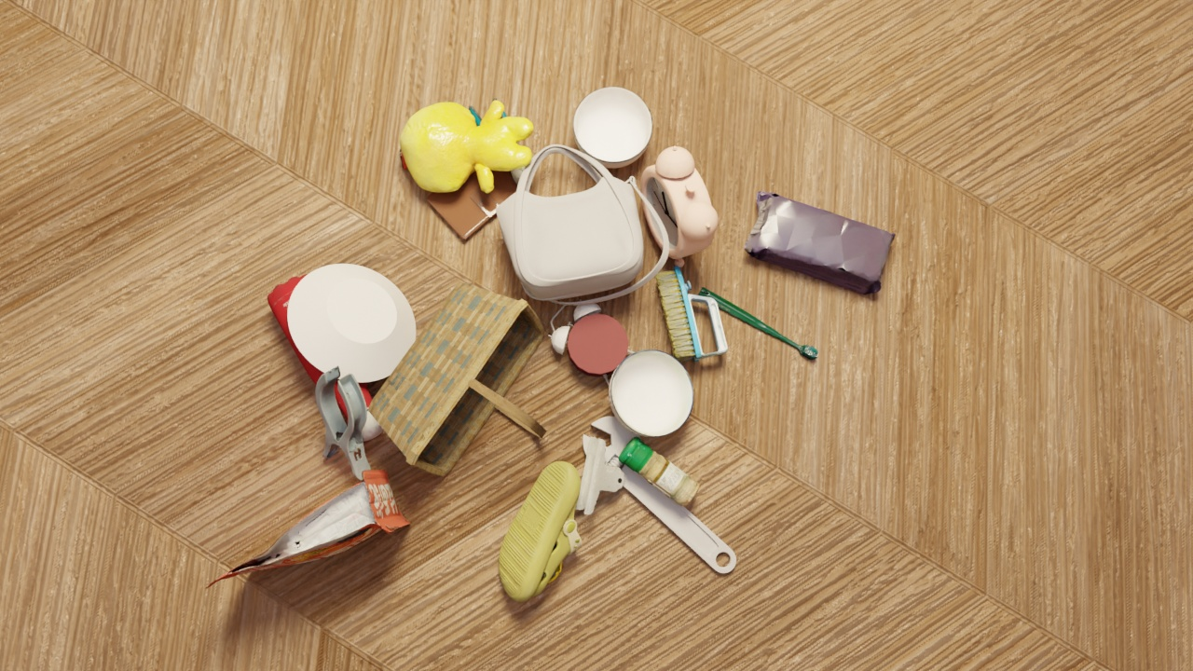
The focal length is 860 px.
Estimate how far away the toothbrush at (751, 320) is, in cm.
121.3
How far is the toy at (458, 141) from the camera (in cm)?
119.1
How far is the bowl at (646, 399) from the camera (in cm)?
116.2
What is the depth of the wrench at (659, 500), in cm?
117.2
